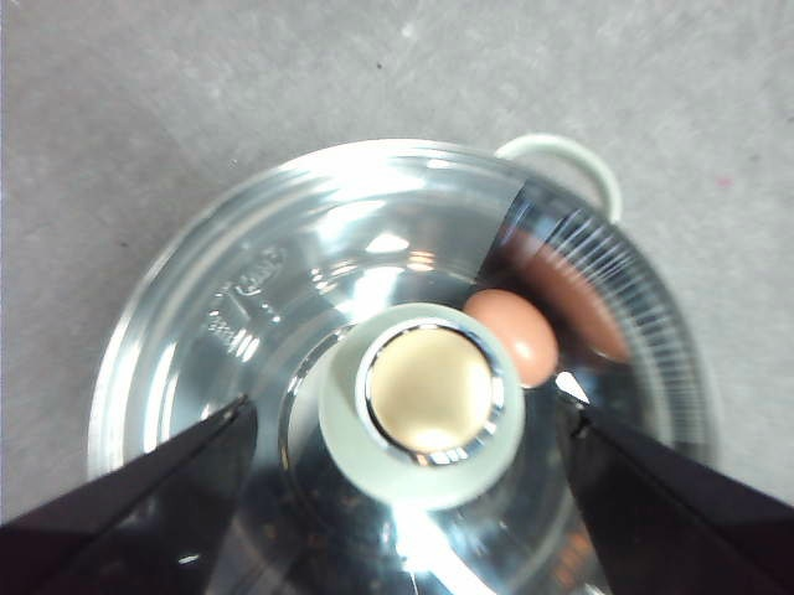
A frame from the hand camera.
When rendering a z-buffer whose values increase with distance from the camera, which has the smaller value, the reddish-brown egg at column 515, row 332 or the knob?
The knob.
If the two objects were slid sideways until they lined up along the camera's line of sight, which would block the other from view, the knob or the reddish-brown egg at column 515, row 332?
The knob.
